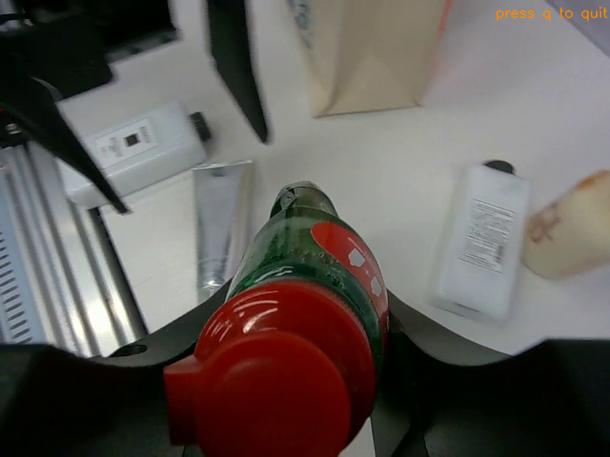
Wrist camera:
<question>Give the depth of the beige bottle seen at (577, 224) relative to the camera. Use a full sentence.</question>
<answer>The z-distance from the camera to the beige bottle seen at (577, 224) is 32.8 cm.</answer>
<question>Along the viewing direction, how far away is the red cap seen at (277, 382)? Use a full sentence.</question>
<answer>Relative to the camera, the red cap seen at (277, 382) sits at a depth of 5.9 cm.</answer>
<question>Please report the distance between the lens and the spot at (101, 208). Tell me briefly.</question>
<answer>The depth of the spot at (101, 208) is 46.0 cm.</answer>
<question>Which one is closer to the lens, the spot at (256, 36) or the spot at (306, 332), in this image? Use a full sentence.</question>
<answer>Of the spot at (256, 36) and the spot at (306, 332), nearest the camera position is the spot at (306, 332).</answer>
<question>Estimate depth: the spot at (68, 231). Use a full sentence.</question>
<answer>Along the camera's viewing axis, the spot at (68, 231) is 45.1 cm out.</answer>
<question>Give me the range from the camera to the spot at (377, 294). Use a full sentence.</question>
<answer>The distance between the lens and the spot at (377, 294) is 9.9 cm.</answer>
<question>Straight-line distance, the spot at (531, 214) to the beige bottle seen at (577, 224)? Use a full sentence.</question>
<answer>As the crow flies, the spot at (531, 214) to the beige bottle seen at (577, 224) is 11.7 cm.</answer>
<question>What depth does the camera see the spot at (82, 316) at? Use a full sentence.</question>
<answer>The spot at (82, 316) lies at roughly 41.6 cm from the camera.</answer>
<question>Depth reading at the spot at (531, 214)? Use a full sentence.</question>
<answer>In camera coordinates, the spot at (531, 214) has a depth of 44.1 cm.</answer>
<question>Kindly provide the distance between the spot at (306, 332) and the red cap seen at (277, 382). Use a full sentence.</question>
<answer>The 3D distance between the spot at (306, 332) and the red cap seen at (277, 382) comes to 1.2 cm.</answer>
